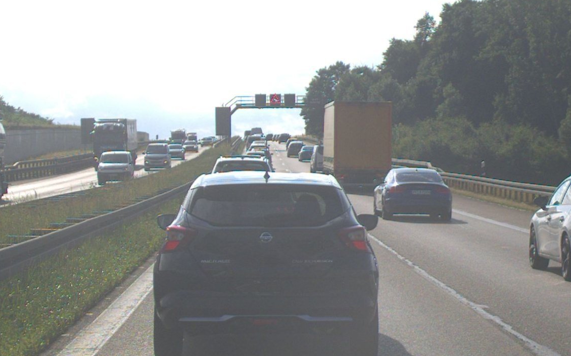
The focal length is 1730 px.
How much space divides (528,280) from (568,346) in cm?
817

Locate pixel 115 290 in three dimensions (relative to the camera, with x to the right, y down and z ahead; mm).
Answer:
(-1903, 1257, 19453)

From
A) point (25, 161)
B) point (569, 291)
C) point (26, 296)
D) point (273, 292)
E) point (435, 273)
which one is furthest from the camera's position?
point (25, 161)

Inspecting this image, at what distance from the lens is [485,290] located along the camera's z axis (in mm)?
21033

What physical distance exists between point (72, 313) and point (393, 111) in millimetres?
60711

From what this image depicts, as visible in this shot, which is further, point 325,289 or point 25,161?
point 25,161

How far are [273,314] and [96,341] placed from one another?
107 inches

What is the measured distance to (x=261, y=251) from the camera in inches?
505

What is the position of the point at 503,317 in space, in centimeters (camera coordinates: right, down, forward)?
(221, 141, 1753)

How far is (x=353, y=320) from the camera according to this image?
12856mm

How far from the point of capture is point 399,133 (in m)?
76.1

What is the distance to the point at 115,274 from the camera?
20093mm

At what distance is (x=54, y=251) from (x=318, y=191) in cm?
672

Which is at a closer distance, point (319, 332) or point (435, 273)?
point (319, 332)

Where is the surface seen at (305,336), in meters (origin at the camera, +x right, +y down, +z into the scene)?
(0.15, 1.21, 13.37)

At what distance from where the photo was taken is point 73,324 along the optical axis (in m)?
15.4

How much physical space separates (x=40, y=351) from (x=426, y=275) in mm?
11132

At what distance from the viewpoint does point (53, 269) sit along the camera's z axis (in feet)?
61.6

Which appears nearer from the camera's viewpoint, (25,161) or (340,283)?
(340,283)

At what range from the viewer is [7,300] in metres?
13.7

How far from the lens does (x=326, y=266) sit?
42.0ft

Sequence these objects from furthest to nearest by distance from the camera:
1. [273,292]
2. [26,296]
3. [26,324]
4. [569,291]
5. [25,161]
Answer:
[25,161], [569,291], [26,296], [26,324], [273,292]

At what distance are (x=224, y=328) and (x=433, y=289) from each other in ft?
28.9
